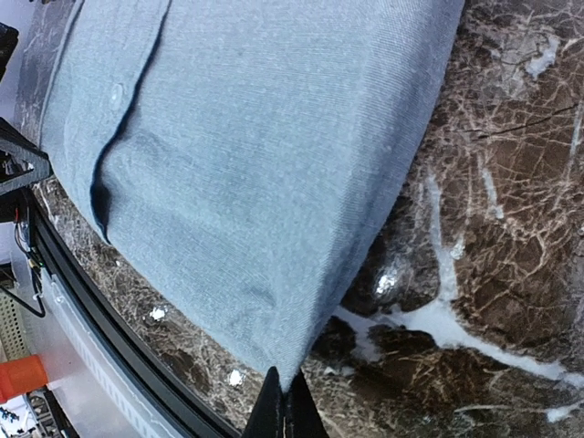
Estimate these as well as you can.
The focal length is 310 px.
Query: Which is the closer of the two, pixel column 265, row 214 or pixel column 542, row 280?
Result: pixel column 542, row 280
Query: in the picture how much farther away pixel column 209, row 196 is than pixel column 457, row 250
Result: approx. 3.3cm
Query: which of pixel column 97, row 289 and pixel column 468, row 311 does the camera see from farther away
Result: pixel column 97, row 289
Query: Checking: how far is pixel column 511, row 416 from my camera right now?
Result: approx. 7.0cm
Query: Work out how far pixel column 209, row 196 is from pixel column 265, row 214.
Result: approx. 2.6cm
